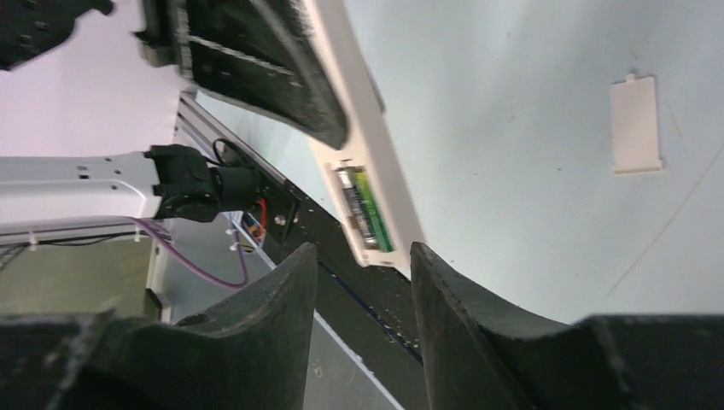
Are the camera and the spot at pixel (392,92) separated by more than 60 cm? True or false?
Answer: False
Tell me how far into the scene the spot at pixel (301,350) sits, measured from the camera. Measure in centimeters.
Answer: 11.0 cm
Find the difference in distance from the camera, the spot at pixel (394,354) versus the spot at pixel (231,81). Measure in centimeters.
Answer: 21.2 cm
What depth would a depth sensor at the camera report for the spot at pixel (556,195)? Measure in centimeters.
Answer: 27.5 cm
